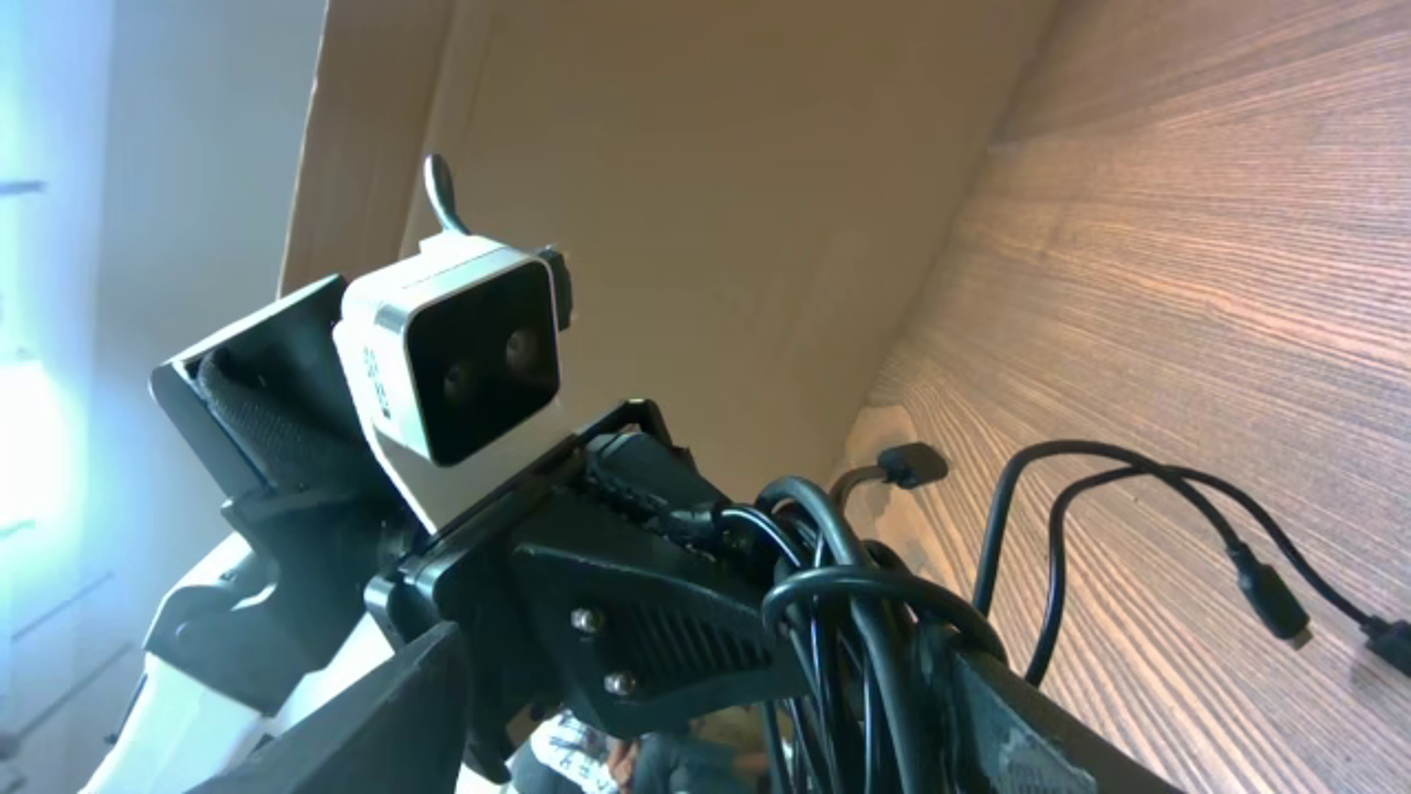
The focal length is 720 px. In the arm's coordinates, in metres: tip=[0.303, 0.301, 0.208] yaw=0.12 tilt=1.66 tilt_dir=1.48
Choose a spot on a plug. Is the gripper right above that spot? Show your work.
Plug: pixel (1275, 605)
Spot straight below the gripper: (870, 723)
Gap right in the image ≈ 0.013 m
Gap up in the image ≈ 0.144 m
Image right, in the arm's axes = (cos(yaw), sin(yaw)) = (cos(0.12), sin(0.12)) = (0.993, 0.120)
Image up, in the arm's axes = (-sin(yaw), cos(yaw)) = (-0.120, 0.993)
Move = gap right × image right + gap up × image up = 0.013 × (0.993, 0.120) + 0.144 × (-0.120, 0.993) = (-0.004, 0.145) m
Goal = tip + move = (0.303, 0.301) + (-0.004, 0.145) = (0.299, 0.446) m
Length of the move = √((-0.004)² + 0.145²) = 0.145 m
Lined up (within 0.02 m)? 0.145 ≥ 0.02, so no
